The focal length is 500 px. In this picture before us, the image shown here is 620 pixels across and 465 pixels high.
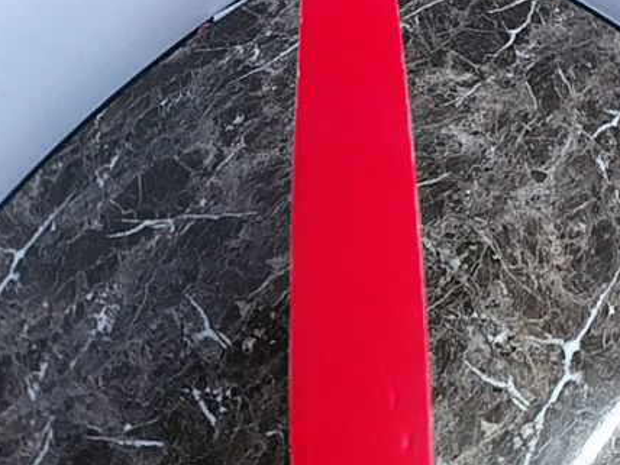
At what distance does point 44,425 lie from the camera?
43.5 centimetres

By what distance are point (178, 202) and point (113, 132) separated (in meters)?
0.154

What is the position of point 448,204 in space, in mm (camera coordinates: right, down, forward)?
(133, -28, 468)

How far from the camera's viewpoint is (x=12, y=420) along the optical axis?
0.442m

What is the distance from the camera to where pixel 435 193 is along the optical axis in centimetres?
47.6

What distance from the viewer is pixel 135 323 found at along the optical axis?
466 mm

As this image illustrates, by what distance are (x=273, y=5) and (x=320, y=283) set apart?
0.641 metres

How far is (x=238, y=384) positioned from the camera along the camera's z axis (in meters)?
0.425

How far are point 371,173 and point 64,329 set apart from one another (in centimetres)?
48.5

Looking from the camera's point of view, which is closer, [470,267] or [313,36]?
[313,36]

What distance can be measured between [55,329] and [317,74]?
485 millimetres

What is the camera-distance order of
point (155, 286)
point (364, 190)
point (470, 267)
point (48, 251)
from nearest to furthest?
1. point (364, 190)
2. point (470, 267)
3. point (155, 286)
4. point (48, 251)

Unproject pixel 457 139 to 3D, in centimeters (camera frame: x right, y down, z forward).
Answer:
(15.2, -9.8, 49.8)

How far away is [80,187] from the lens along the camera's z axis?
0.553m

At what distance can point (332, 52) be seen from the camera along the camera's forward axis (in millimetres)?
104

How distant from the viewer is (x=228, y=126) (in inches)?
21.69

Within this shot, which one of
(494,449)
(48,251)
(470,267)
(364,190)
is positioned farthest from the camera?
(48,251)

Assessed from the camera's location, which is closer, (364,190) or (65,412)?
(364,190)

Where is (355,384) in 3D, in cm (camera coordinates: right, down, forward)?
(0.7, 2.4, 7.7)

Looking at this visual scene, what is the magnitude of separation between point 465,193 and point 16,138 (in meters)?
0.541

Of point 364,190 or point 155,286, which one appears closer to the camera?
point 364,190

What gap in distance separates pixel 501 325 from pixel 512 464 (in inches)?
4.84

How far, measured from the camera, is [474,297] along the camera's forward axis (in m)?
0.425
